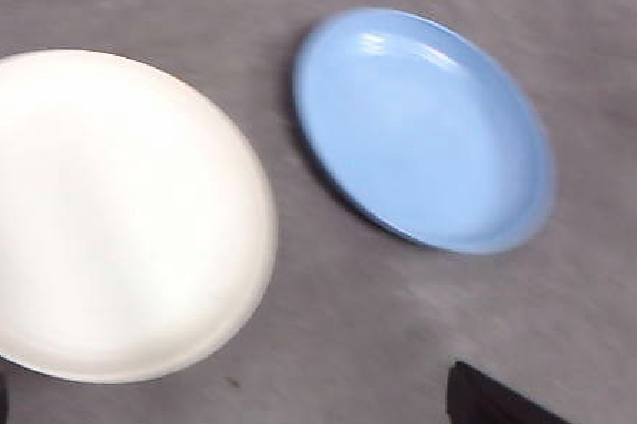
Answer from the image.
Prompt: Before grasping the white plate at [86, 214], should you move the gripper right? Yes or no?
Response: no

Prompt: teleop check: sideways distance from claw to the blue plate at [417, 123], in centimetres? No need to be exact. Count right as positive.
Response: 14

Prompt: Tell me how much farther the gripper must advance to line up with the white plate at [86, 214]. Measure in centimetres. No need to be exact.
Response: 26

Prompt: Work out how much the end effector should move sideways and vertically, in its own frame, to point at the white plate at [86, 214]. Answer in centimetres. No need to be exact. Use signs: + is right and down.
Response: (-9, 5)

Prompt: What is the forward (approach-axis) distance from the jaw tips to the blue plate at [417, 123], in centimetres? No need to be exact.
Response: 39

